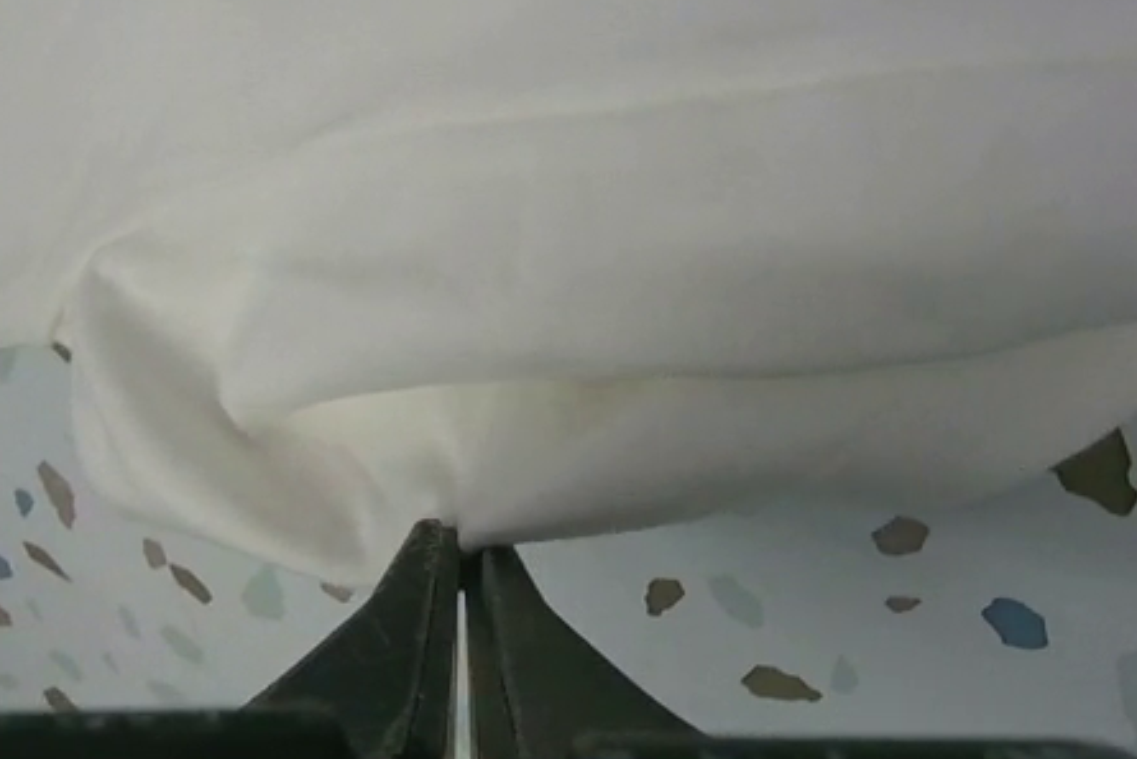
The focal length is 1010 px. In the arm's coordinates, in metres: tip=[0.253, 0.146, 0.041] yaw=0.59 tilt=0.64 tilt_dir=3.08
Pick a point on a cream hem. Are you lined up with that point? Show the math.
Cream hem: at (453, 384)
Where the gripper would land if it went straight down: (556, 454)
Error right in the image ~ -0.010 m
Error up in the image ~ 0.017 m
Image right, in the arm's axes = (cos(yaw), sin(yaw)) = (cos(0.59), sin(0.59)) = (0.831, 0.556)
Image up, in the arm's axes = (-sin(yaw), cos(yaw)) = (-0.556, 0.831)
Move = error right * image right + error up * image up = -0.010 * (0.831, 0.556) + 0.017 * (-0.556, 0.831) = (-0.018, 0.009) m
New position = tip + move = (0.253, 0.146) + (-0.018, 0.009) = (0.235, 0.155) m
Length of the move = sqrt((-0.018)**2 + 0.009**2) = 0.02012 m
Lined up (within 0.02 m)? 0.02012 >= 0.02, so no
